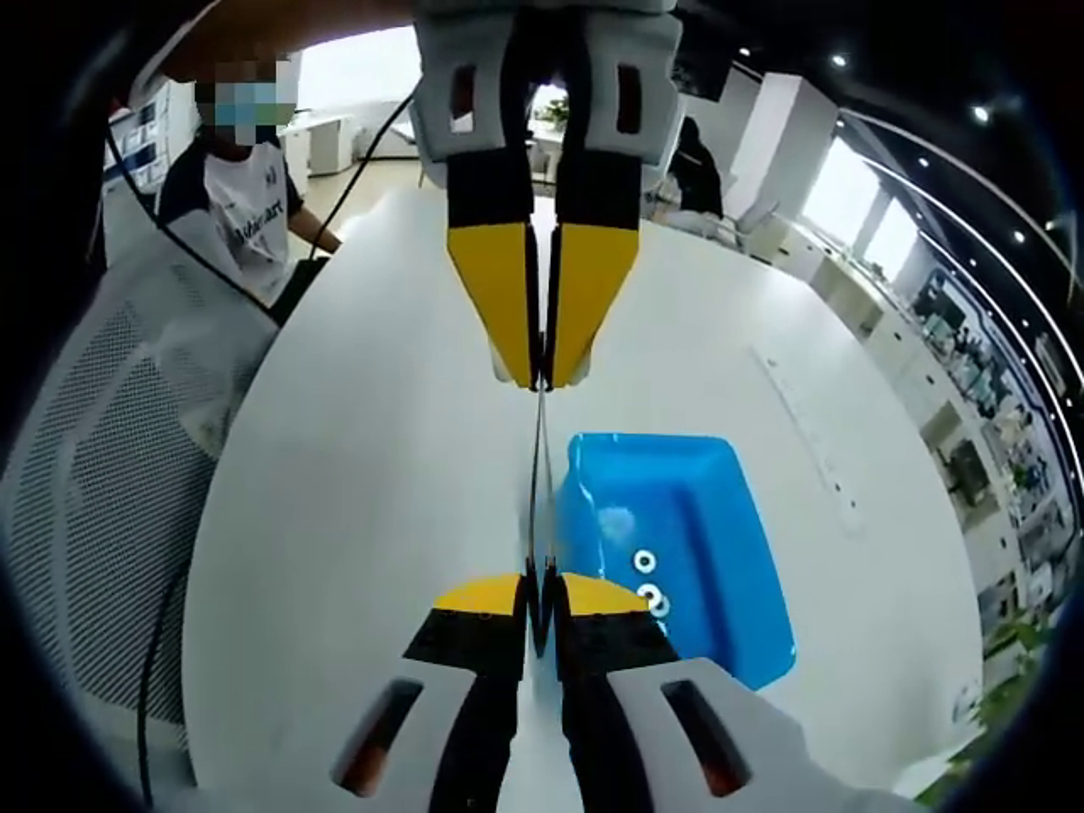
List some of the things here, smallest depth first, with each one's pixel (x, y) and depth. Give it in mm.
1. metal washer: [644, 561]; 217 mm
2. blue plastic tray: [674, 519]; 242 mm
3. gray mesh chair: [739, 234]; 1868 mm
4. green plant: [556, 112]; 2287 mm
5. white cabinet: [798, 256]; 2399 mm

